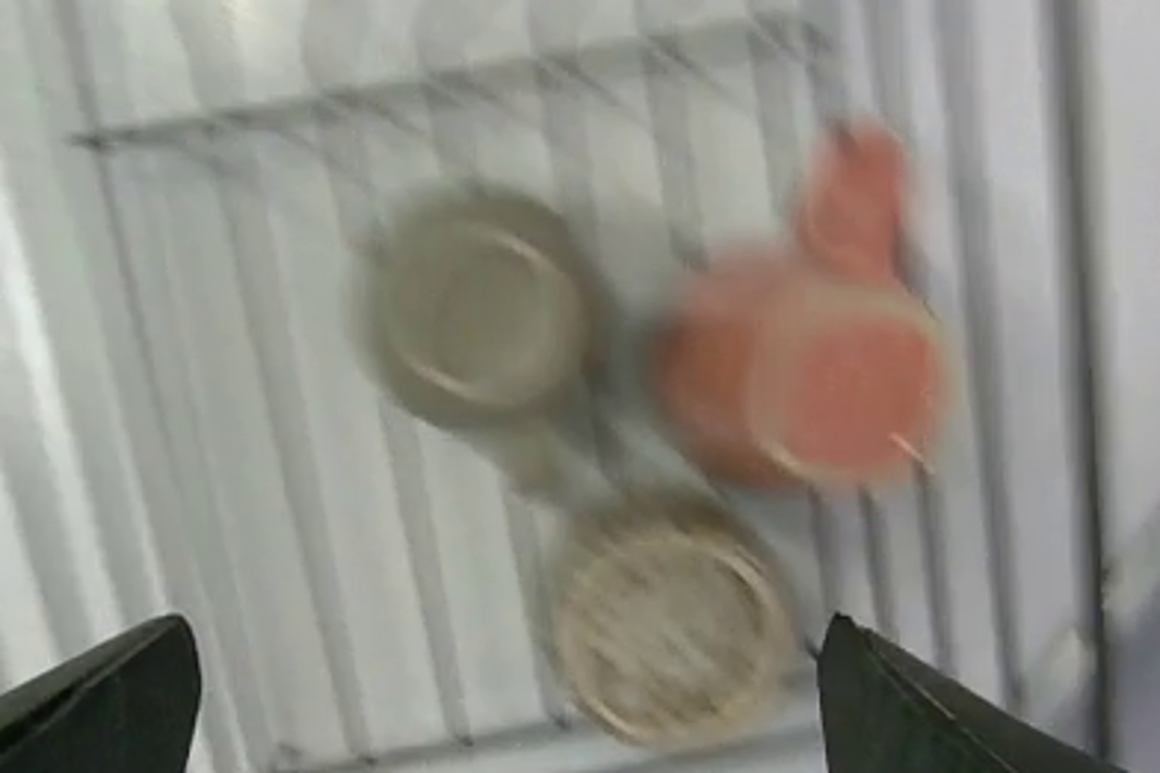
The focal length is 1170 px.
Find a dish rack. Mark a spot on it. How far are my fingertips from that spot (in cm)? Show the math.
Where the fingertips would meet: pixel (502, 647), depth ≈ 14.9 cm
Dish rack: pixel (326, 7), depth ≈ 32.6 cm
Forward = object depth - fingertip depth = 32.6 - 14.9 = 17.7 cm
Right of the fingertips ≈ -5.6 cm
Down from the fingertips ≈ -15.8 cm
Distance = sqrt(forward^2 + right^2 + down^2) = sqrt(17.7^2 + (-5.6)^2 + (-15.8)^2) = 24.4 cm
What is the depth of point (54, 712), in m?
0.110
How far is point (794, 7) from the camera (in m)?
0.334
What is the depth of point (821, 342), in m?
0.244
